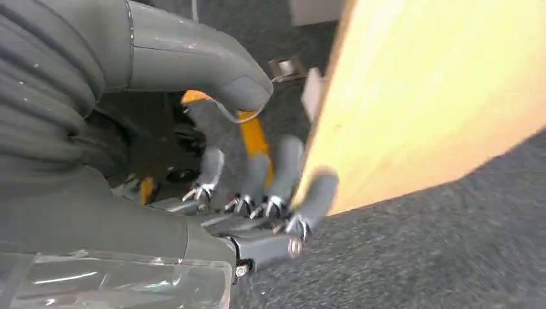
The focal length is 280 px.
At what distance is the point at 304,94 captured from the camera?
915 mm

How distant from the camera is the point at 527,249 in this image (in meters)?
0.75

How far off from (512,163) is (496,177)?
0.10 m

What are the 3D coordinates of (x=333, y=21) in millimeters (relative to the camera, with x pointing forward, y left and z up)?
(1191, -257, 581)

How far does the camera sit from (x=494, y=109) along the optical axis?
1.450 feet

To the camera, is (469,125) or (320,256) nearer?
(469,125)

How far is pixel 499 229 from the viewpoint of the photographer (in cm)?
76.9

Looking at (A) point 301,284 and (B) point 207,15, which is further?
(B) point 207,15

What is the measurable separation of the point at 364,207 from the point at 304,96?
0.40 meters

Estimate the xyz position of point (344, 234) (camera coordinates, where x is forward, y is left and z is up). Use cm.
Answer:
(71.6, -18.2, -20.0)

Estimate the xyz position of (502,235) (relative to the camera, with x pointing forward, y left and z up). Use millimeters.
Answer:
(761, -632, -220)

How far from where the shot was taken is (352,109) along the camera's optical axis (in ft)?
1.05

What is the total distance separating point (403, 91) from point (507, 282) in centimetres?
70.1

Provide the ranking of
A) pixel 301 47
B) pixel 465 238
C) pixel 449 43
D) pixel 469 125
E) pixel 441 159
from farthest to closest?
pixel 301 47, pixel 465 238, pixel 441 159, pixel 469 125, pixel 449 43

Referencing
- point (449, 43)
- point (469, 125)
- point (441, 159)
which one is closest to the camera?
point (449, 43)

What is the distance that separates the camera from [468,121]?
455 mm

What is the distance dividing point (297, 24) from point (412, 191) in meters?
0.80

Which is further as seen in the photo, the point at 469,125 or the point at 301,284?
the point at 301,284

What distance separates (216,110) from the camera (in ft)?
2.82

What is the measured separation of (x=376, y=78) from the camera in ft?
0.93

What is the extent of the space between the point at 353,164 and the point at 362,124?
13.3 centimetres

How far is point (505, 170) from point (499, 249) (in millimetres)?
272

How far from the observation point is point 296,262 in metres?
0.67
